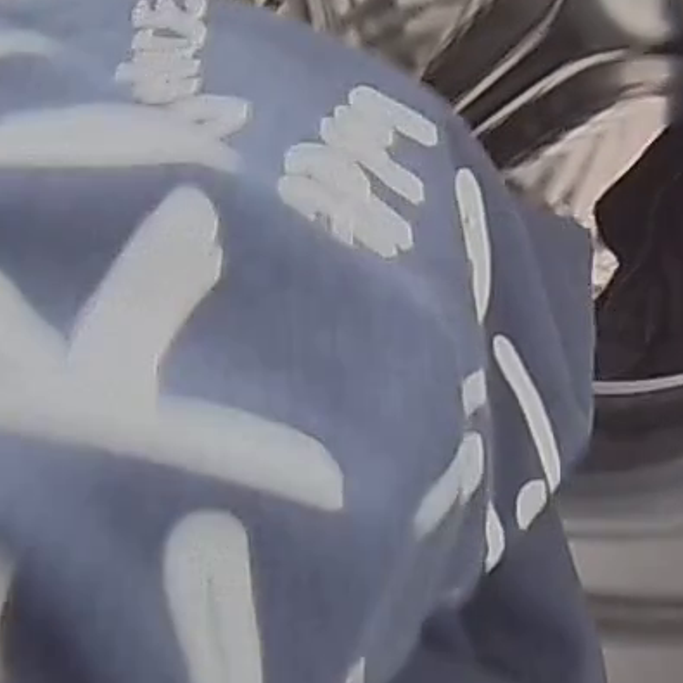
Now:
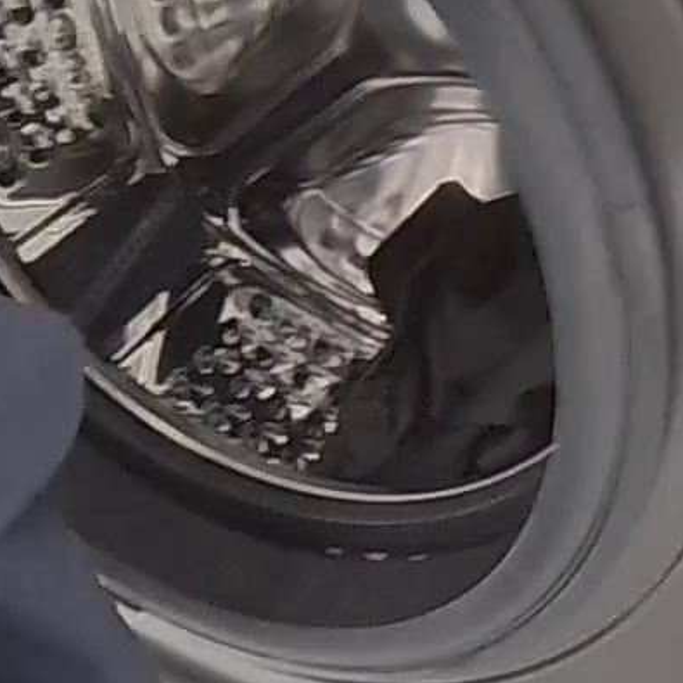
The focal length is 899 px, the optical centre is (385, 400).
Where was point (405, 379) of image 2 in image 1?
[649, 295]
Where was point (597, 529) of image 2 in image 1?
out of view
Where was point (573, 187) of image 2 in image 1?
out of view
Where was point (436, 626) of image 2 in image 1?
out of view
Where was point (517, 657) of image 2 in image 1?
out of view
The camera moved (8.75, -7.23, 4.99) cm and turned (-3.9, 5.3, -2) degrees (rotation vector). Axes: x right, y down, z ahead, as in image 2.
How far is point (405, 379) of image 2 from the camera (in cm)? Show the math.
Match in image 1: (649, 295)
Lens distortion: too large to triangulate
Estimated depth: about 38.6 cm
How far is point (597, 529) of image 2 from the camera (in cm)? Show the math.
Match in image 1: out of view, so can't triangulate
Estimated depth: about 21.2 cm
